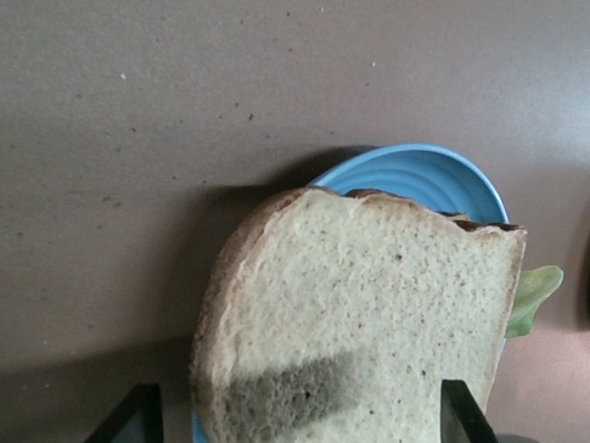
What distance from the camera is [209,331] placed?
0.155 metres

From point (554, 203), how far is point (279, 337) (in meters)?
0.272

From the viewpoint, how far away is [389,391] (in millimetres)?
184

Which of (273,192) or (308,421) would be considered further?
(273,192)

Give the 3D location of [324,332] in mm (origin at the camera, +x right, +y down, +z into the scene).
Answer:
(11, 40, 169)

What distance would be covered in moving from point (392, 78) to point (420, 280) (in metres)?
0.101

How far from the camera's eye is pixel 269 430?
16.6cm

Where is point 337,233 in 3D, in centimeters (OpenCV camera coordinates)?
(1.5, 0.4, 16.5)

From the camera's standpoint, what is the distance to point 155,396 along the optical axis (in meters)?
0.150

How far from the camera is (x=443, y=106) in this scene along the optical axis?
9.73 inches

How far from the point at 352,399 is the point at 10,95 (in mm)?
152

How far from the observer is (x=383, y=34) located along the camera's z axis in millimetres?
214

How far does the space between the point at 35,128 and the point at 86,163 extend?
1.8cm

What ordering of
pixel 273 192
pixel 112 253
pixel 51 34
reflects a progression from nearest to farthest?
1. pixel 51 34
2. pixel 112 253
3. pixel 273 192

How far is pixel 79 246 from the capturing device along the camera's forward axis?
163mm

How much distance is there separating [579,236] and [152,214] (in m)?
0.354

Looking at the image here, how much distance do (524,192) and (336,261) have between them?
0.677ft

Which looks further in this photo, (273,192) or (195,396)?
(273,192)

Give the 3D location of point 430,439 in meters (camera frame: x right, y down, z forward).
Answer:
(0.057, 0.093, 0.196)

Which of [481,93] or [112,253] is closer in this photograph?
[112,253]

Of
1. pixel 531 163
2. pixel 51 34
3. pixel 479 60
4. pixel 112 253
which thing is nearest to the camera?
pixel 51 34

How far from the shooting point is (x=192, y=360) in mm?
160

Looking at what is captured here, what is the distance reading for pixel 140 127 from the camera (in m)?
0.165
